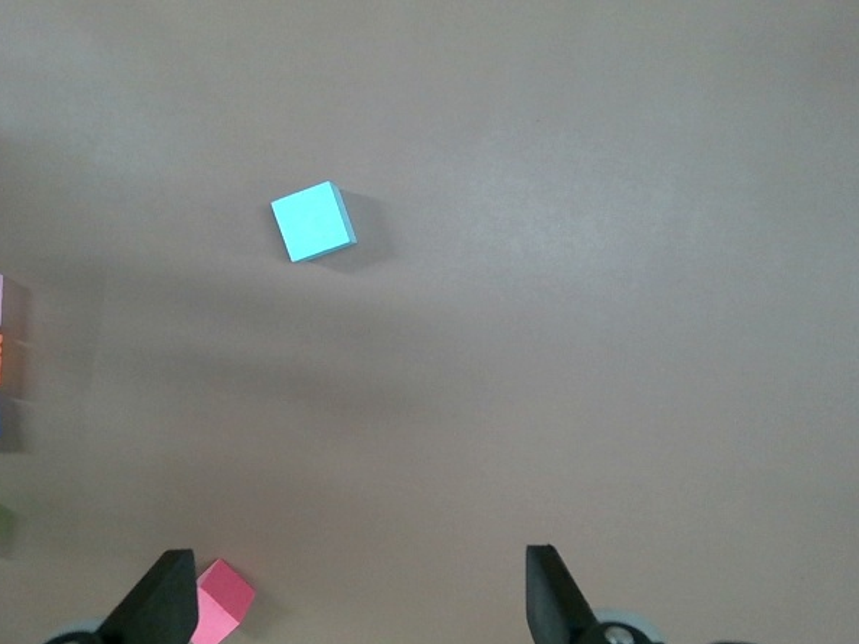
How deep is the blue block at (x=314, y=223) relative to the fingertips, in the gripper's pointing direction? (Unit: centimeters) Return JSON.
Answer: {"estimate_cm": 37.6}
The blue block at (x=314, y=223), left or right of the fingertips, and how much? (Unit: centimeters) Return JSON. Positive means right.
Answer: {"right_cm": -6.5}
